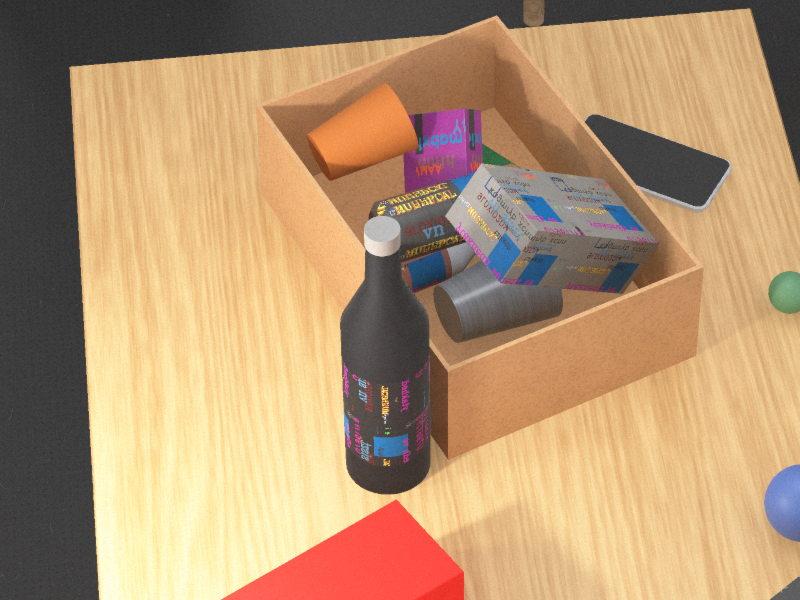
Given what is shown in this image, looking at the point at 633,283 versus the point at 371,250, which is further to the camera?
the point at 633,283

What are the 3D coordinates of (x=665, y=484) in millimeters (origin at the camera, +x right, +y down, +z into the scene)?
(236, 164, 2729)

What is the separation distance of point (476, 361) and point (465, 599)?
0.678ft

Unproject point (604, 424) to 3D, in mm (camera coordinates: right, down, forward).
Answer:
(185, 113, 2777)

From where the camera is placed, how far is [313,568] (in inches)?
101.13

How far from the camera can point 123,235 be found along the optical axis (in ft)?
9.66

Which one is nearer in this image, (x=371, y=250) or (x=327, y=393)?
(x=371, y=250)

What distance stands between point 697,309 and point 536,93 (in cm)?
29.5

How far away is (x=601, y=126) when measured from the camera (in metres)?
3.03

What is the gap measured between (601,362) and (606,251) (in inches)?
3.94

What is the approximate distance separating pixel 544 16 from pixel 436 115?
1.26 metres

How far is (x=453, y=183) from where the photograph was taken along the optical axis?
2824 mm

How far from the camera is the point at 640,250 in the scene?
9.159 feet

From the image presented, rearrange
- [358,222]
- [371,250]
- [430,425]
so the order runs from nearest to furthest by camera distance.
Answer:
[371,250] → [430,425] → [358,222]

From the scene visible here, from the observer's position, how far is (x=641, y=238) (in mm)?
2788

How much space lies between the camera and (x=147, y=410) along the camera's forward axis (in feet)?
9.17

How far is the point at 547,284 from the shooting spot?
9.005 feet
